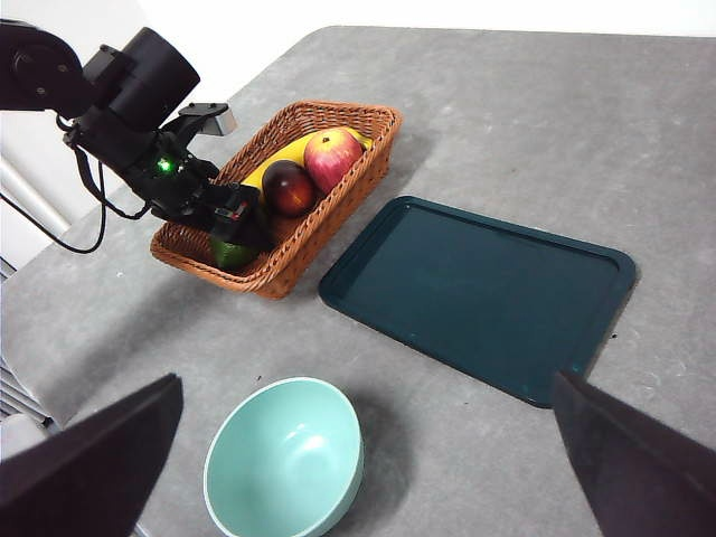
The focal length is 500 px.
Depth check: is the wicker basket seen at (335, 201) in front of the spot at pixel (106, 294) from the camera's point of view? yep
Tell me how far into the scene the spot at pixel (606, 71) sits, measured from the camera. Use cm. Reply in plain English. Relative to the camera, the spot at pixel (606, 71) sits at a depth of 62.6 centimeters.
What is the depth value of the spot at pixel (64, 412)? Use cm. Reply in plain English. From the lens, the spot at pixel (64, 412) is about 51.9 centimeters away.
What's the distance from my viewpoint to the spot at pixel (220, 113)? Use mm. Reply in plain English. The estimated depth of the spot at pixel (220, 113) from the camera is 480 millimeters.
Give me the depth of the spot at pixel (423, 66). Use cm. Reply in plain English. The spot at pixel (423, 66) is at a depth of 76.8 centimeters.
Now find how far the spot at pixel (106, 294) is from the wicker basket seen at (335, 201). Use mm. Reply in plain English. The 3D distance between the wicker basket seen at (335, 201) and the spot at pixel (106, 294) comes to 326 millimeters.
